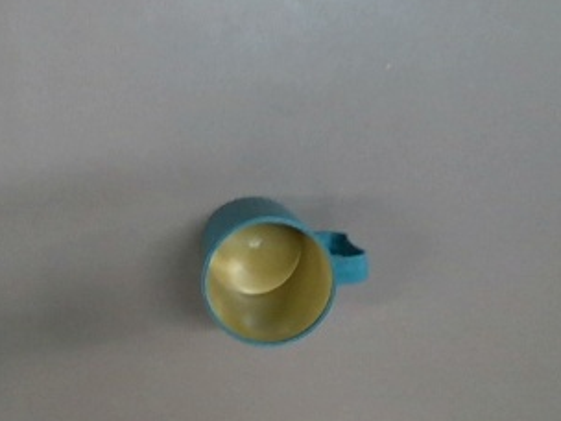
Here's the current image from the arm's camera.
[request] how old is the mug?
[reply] Can't tell from a photo.
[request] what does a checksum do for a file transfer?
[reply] It lets you check whether the data got corrupted along the way.
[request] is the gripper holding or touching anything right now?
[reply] No, nothing visible in its grip.
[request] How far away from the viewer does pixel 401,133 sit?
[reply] Pixel 401,133 sits 52.6 centimetres from the camera.
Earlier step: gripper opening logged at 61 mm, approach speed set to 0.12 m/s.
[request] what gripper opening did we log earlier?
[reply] 61 mm
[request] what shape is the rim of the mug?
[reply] The rim is round.
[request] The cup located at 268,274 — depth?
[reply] From where the picture was taken, the cup located at 268,274 is about 53.1 centimetres away.
